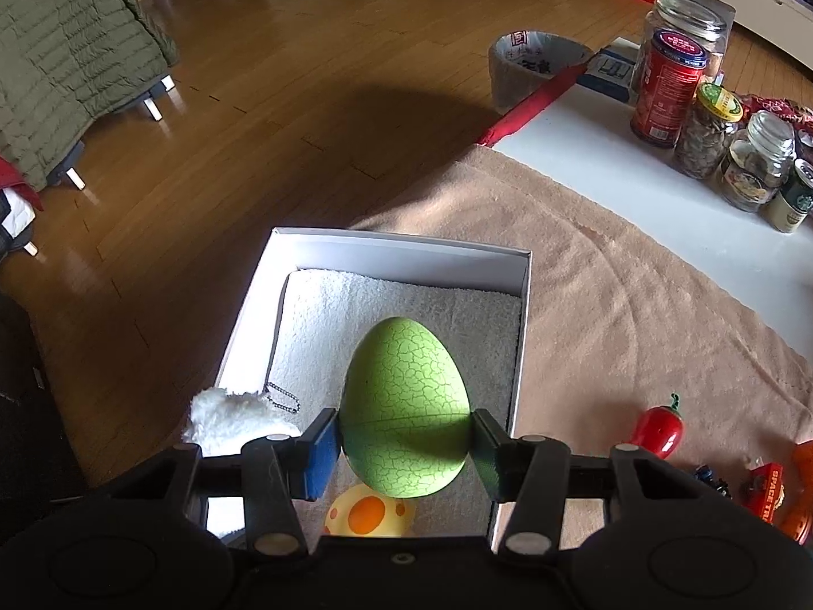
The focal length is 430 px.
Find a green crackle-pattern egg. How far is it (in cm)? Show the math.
Pixel: (405, 404)
Opposite edges: (339, 402), (471, 413)
Apparent span = √((471 − 339)² + (413 − 402)²) = 132 px
True span ≈ 4.2 cm
Depth = focal length × true span ÷ apparent span = 430 × 4.2 ÷ 132 = 13.7 cm
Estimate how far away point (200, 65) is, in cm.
138.4
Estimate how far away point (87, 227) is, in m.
1.02
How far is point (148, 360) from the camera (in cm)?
78.0
